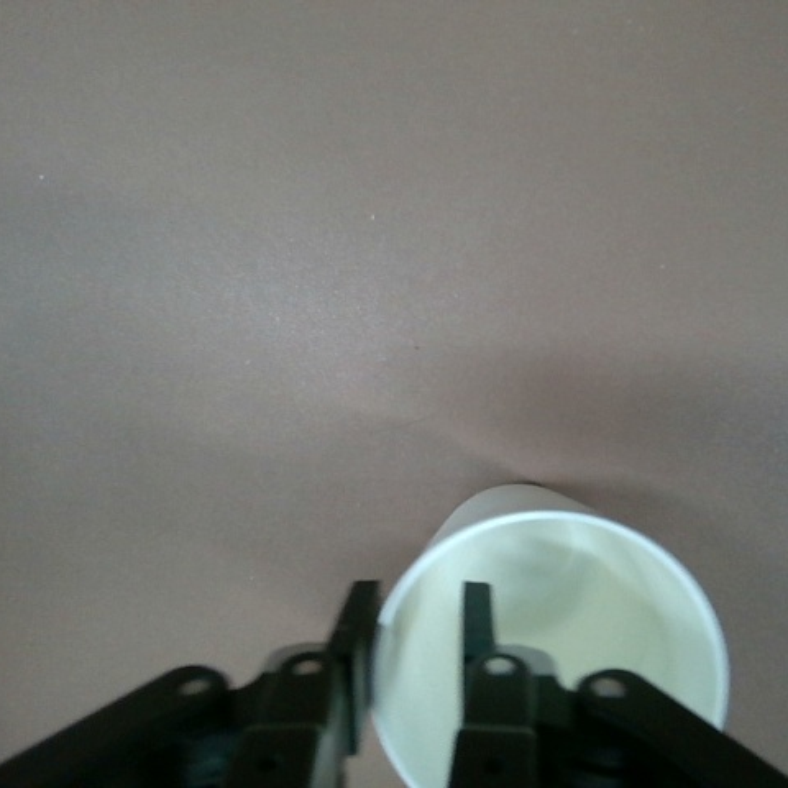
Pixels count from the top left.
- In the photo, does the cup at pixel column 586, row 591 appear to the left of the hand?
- No
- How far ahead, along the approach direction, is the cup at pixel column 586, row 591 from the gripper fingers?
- 1.5 inches
